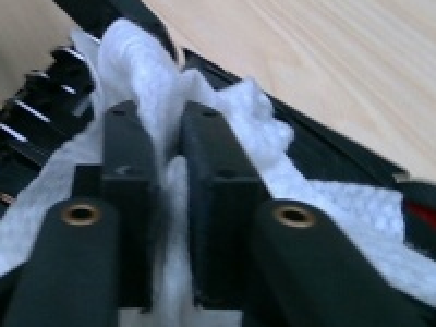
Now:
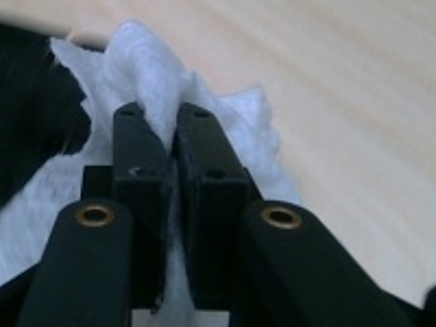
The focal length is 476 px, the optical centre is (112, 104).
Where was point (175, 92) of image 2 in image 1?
moved
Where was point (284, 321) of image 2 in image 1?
on the gripper
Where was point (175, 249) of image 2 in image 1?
moved
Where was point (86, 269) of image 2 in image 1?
on the gripper
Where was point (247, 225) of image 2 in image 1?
on the gripper
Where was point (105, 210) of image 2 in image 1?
on the gripper
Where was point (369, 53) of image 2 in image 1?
out of view
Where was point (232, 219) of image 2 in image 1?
on the gripper
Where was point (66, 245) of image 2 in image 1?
on the gripper
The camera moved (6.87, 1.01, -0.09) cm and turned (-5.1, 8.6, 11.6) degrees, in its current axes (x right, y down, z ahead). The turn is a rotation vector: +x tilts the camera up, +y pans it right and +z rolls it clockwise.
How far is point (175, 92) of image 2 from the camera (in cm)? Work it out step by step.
Same point in image 1: it moved, so can't triangulate
Estimated depth: about 9.3 cm
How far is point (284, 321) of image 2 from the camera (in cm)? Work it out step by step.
Same point in image 1: it moves with the camera, so can't triangulate
Estimated depth: about 5.3 cm
